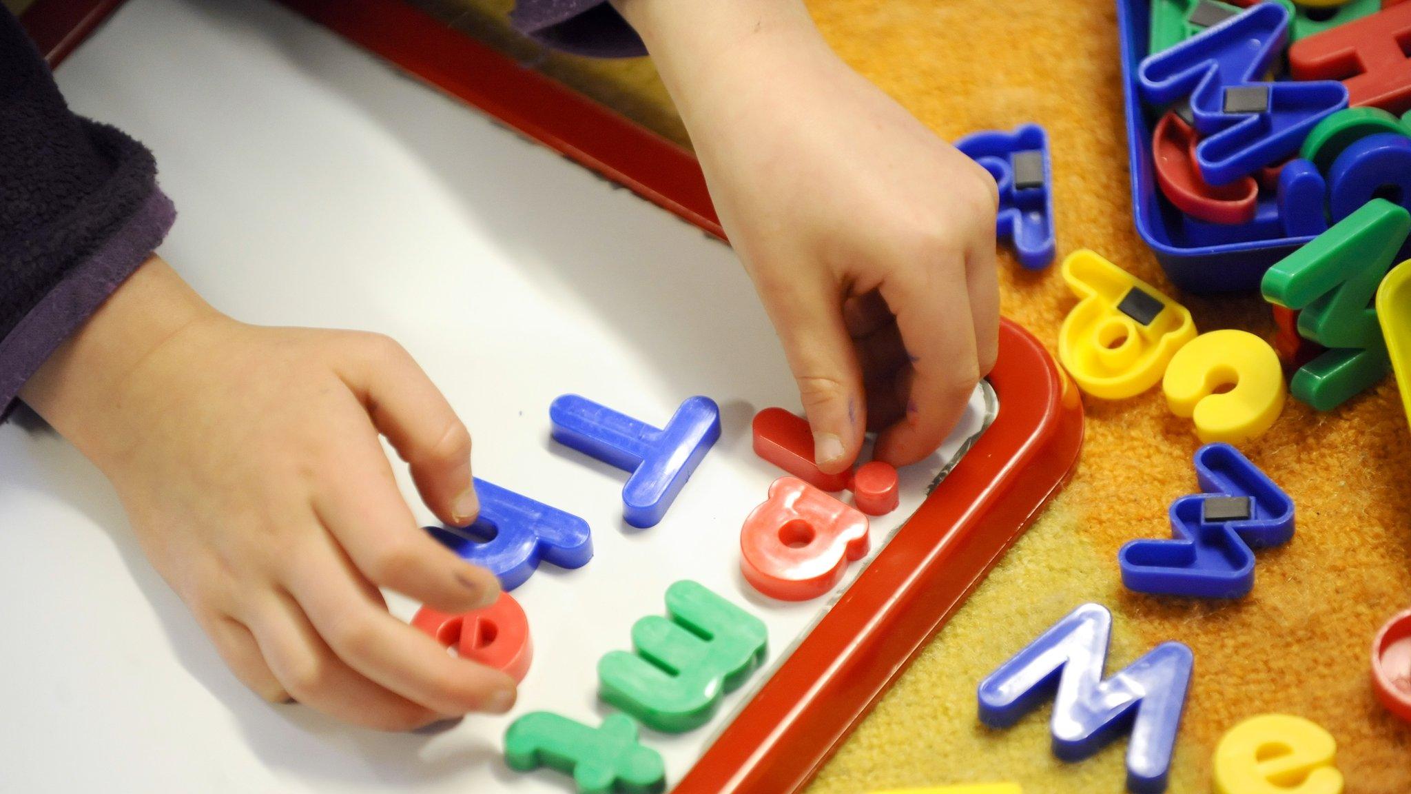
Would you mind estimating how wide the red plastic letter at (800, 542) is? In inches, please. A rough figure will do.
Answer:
1
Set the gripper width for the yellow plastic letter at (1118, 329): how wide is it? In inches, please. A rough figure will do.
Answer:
1
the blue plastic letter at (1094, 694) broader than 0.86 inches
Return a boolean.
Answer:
True
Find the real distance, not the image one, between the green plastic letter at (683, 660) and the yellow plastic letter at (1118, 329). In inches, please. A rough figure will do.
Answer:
5
